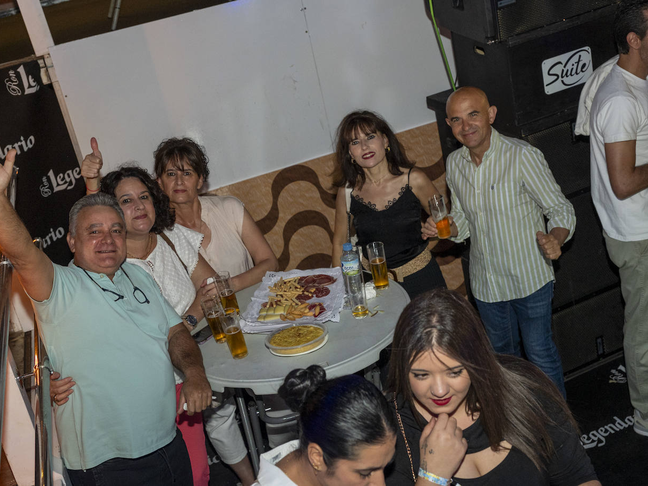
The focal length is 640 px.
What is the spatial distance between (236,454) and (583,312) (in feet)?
7.03

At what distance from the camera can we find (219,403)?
3173mm

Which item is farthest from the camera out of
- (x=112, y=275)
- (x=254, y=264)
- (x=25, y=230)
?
(x=254, y=264)

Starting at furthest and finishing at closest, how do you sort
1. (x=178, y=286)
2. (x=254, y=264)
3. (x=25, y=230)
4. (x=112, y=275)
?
(x=254, y=264), (x=178, y=286), (x=112, y=275), (x=25, y=230)

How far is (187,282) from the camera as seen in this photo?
10.1 ft

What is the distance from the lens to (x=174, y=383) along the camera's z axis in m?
2.48

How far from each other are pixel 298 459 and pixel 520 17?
104 inches

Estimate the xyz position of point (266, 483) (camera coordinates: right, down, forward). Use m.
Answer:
(-0.14, 0.59, 1.59)

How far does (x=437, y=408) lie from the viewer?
5.91 ft

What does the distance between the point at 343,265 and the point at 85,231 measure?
1.06 m

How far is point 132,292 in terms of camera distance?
2.45 meters

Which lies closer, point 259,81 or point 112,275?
point 112,275

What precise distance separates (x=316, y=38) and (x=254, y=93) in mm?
536

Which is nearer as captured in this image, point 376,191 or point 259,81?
point 376,191

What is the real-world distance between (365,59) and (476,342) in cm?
290

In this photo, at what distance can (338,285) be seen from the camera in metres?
3.04

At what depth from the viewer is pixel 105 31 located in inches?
149

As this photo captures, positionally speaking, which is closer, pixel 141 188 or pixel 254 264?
pixel 141 188

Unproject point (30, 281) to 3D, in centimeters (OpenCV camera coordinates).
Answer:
(-95, 12, 209)

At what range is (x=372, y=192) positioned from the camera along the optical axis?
11.2 ft

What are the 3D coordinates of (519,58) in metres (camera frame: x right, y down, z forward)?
(1.02, -0.96, 3.38)

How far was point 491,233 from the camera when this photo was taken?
3157 mm

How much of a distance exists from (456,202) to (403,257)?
1.30 ft
